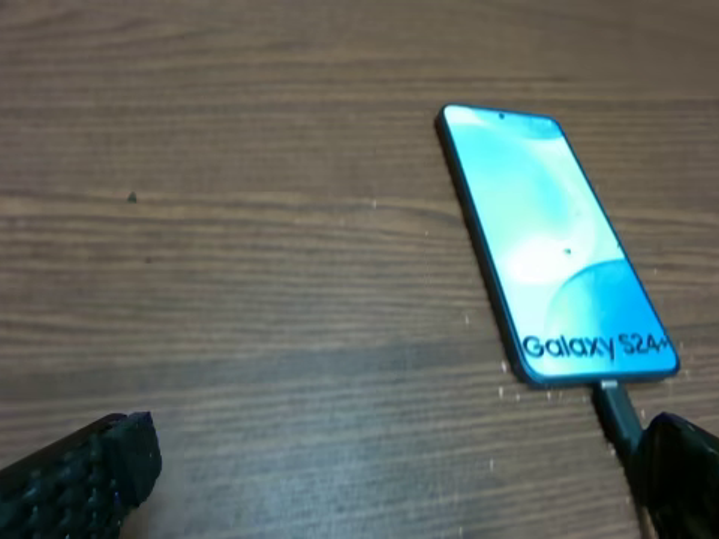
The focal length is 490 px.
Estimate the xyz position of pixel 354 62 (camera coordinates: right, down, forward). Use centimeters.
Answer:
(-0.3, -11.8, 27.6)

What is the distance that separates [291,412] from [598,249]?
0.517ft

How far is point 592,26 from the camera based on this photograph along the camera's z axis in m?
0.394

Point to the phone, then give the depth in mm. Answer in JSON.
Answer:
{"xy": [554, 238], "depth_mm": 219}

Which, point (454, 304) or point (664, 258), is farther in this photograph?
point (664, 258)

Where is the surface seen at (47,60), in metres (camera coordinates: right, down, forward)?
(-0.138, -0.092, 0.218)

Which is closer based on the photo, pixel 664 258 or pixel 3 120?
pixel 3 120

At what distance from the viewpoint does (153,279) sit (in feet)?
0.557

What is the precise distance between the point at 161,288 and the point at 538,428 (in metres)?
0.141

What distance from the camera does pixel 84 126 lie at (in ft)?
0.661

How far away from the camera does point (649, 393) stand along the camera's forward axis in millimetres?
192

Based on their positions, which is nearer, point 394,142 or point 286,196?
point 286,196

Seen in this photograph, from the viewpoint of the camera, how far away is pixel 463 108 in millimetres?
261

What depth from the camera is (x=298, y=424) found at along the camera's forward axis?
0.153 m

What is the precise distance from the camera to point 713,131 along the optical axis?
1.119 ft

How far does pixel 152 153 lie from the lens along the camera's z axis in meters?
0.202

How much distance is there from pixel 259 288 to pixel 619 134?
0.257 metres

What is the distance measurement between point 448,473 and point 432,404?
2.3cm
